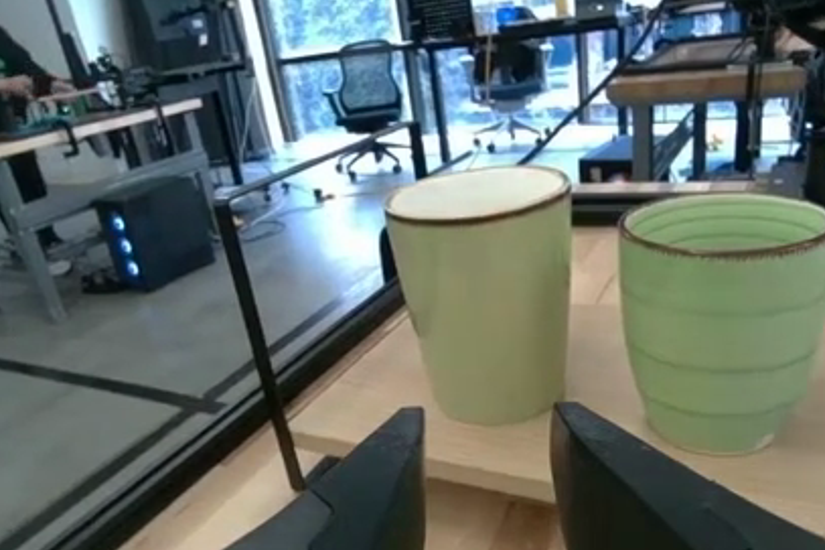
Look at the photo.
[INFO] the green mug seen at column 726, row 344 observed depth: 267 millimeters
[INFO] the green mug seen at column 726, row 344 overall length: 120 millimeters
